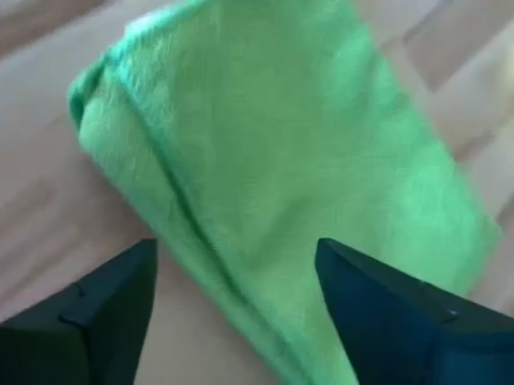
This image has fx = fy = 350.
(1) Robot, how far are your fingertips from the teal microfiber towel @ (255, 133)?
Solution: 76mm
